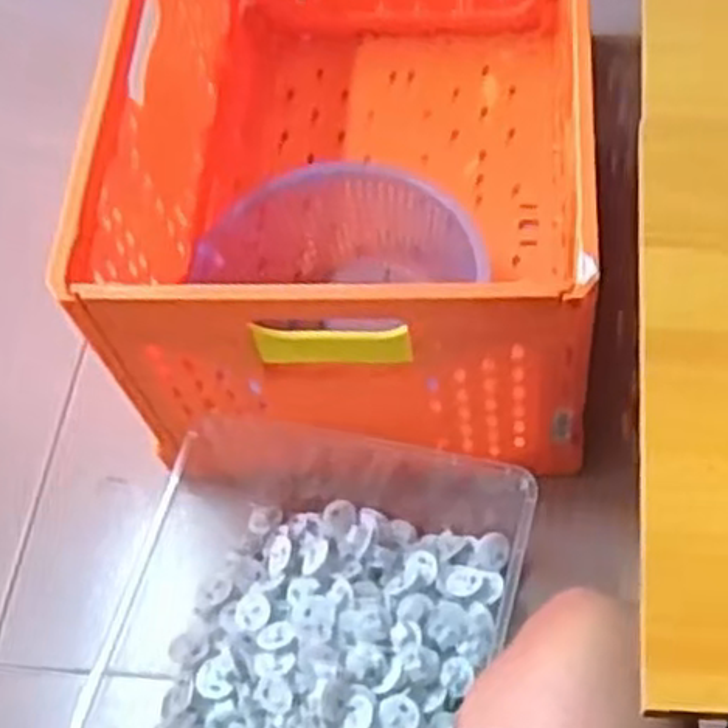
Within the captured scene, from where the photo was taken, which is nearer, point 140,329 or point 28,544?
point 140,329

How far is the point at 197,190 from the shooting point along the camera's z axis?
44.48 inches

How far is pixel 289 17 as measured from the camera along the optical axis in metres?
1.280

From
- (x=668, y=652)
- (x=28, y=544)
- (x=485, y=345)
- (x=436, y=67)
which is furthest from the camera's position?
(x=436, y=67)

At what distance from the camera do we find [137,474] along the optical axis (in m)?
1.086

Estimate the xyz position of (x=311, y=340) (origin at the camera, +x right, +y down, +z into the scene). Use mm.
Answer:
(-38, -16, 800)

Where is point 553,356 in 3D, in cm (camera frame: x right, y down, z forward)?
(14.6, -0.6, 78.7)

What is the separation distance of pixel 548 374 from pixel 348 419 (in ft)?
0.633

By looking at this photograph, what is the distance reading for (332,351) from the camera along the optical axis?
0.797m

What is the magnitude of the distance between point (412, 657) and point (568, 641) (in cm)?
35.3

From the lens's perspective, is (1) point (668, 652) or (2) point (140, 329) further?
(2) point (140, 329)

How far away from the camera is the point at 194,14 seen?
1.107 m

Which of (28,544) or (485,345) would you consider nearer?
(485,345)

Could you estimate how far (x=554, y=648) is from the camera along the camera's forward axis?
504 mm

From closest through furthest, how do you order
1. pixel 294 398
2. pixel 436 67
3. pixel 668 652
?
1. pixel 668 652
2. pixel 294 398
3. pixel 436 67

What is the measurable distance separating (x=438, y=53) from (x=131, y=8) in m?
0.441

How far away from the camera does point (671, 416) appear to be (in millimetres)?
435

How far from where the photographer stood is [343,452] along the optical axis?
0.959 meters

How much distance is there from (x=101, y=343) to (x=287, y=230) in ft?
1.332

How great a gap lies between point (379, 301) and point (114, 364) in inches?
8.79

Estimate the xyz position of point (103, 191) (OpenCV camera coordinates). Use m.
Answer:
(-0.206, -0.135, 0.885)

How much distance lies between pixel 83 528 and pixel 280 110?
1.709 feet

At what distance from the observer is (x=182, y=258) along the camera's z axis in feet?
3.425
